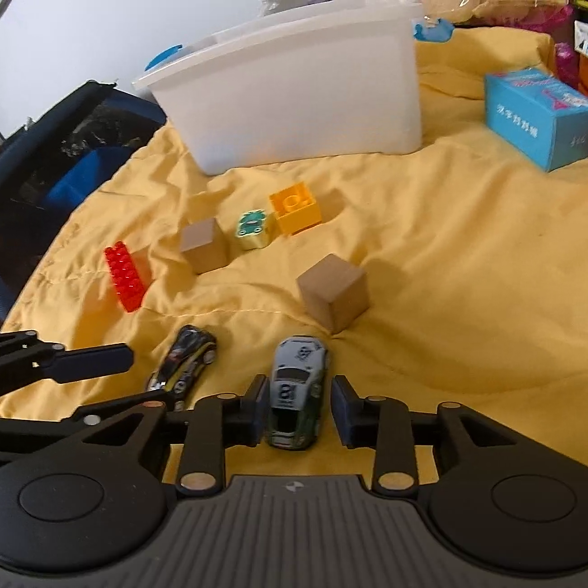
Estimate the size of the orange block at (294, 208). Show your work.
Real size ≈ 3.3 cm
Endpoints: (275, 217), (315, 200)
Apparent size = √((315 − 275)² + (217 − 200)²) = 43 px
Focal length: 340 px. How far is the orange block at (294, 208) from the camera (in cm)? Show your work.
Depth = focal length × real size ÷ apparent size = 340 × 3.3 ÷ 43 = 26.1 cm
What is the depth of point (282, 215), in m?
0.25
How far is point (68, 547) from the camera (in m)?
0.03
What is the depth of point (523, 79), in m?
0.22
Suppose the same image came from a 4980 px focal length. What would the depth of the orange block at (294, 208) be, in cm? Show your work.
Depth = focal length × real size ÷ apparent size = 4980 × 3.3 ÷ 43 = 382.2 cm
